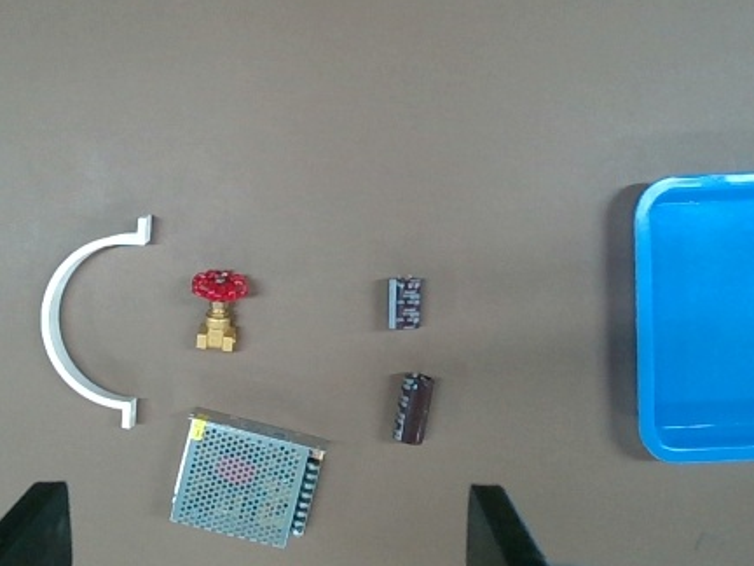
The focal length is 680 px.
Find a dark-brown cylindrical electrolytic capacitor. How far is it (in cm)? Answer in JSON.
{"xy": [416, 393], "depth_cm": 62.4}
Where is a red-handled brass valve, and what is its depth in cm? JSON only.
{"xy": [219, 285], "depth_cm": 61.4}
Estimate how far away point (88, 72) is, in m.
0.641
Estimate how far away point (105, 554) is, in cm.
66.2
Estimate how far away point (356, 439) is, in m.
0.654
